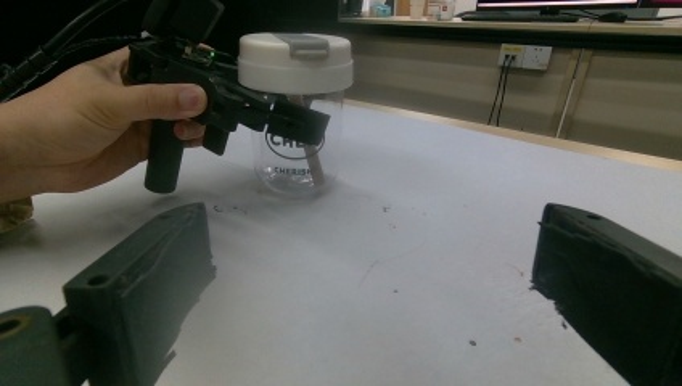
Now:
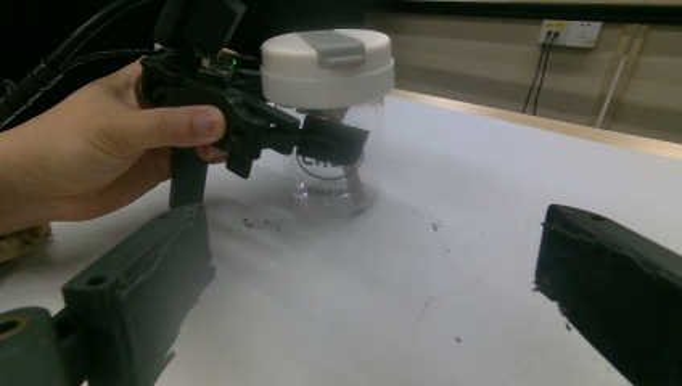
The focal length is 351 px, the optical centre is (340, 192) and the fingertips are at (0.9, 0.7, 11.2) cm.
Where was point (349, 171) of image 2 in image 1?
[311, 152]
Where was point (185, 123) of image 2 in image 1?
[171, 97]
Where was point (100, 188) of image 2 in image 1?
[88, 159]
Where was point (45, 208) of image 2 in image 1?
[36, 176]
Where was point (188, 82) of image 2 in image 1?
[174, 63]
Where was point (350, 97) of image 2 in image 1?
[315, 85]
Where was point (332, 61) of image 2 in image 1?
[301, 53]
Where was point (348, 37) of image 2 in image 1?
[315, 37]
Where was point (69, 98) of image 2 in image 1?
[61, 76]
